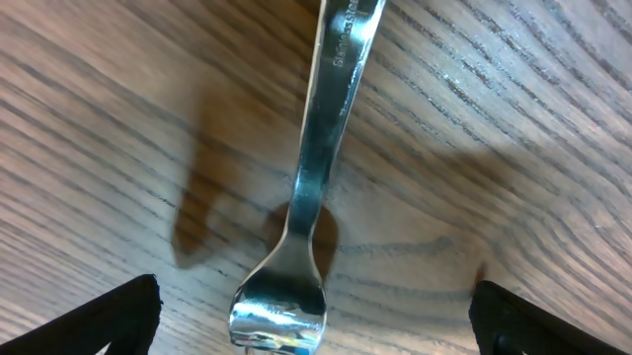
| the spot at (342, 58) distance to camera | 2.7 in |
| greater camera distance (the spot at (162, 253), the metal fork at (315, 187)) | The spot at (162, 253) |
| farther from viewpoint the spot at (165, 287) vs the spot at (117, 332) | The spot at (165, 287) |
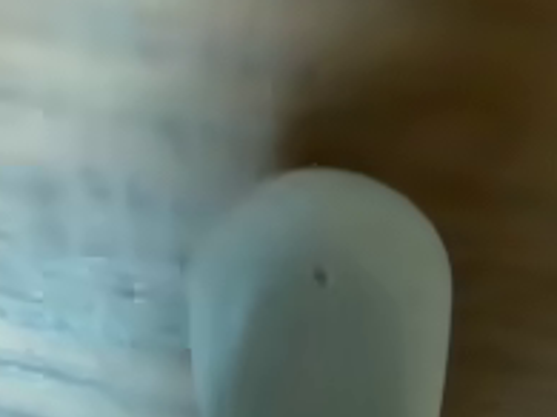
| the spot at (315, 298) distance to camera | 3.2 in |
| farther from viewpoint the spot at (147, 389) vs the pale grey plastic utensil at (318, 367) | The spot at (147, 389) |
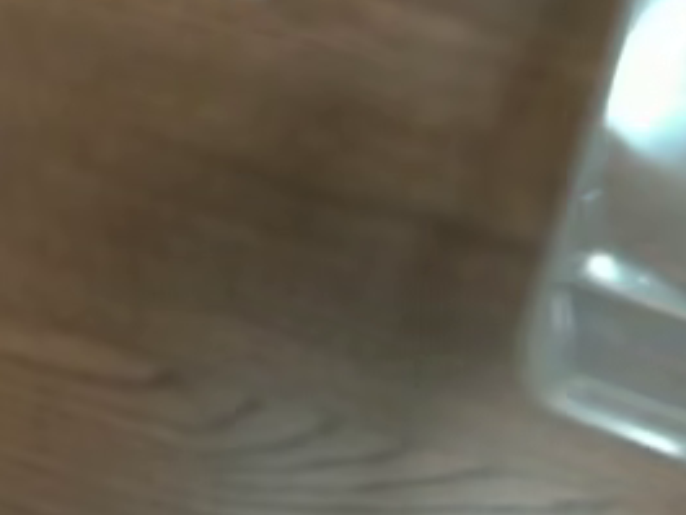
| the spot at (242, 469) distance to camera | 13.5 in |
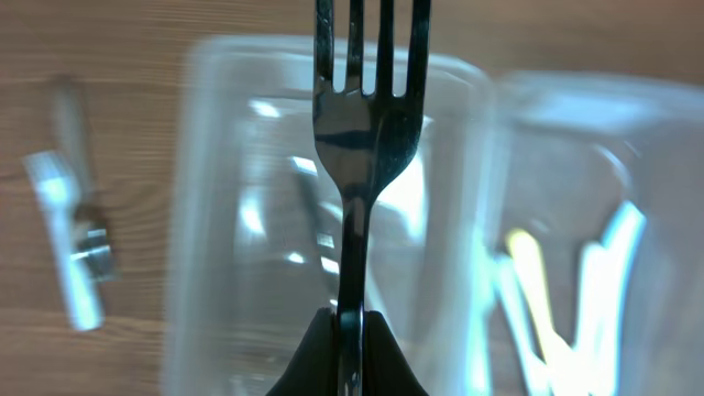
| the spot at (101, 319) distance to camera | 12.6 in |
